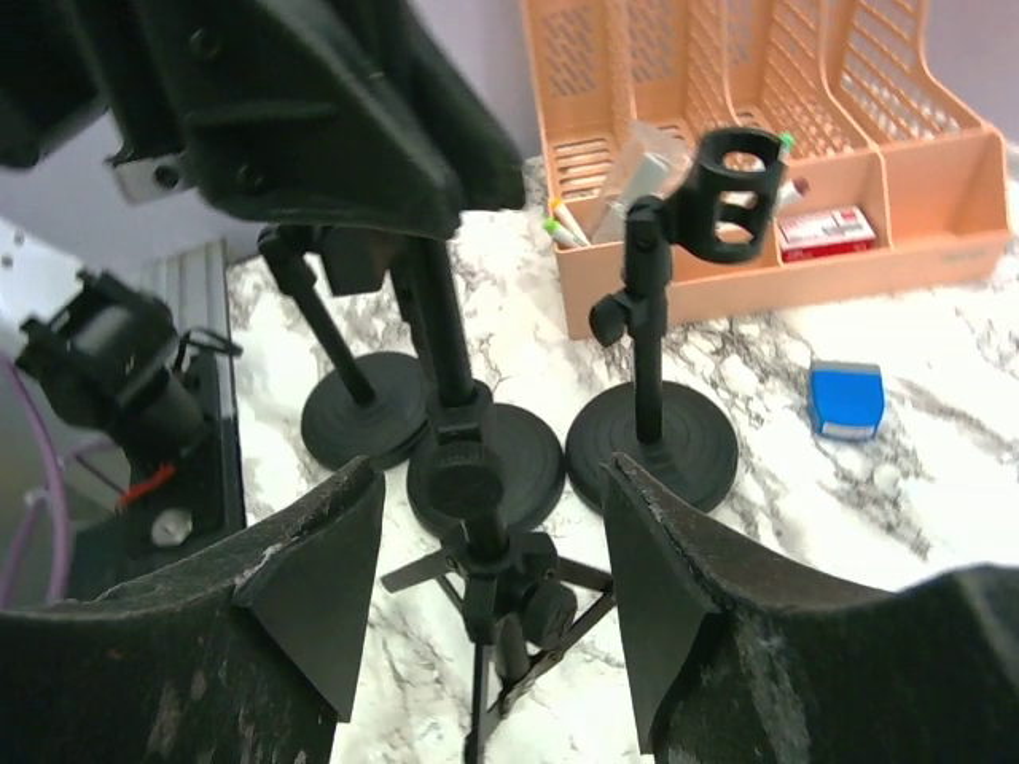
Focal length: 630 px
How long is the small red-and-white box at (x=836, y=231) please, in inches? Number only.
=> 2.7
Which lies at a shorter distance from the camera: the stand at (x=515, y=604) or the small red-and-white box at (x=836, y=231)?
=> stand
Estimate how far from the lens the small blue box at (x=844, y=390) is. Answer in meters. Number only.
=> 0.404
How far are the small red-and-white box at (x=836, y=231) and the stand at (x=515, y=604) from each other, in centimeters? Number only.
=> 40.9
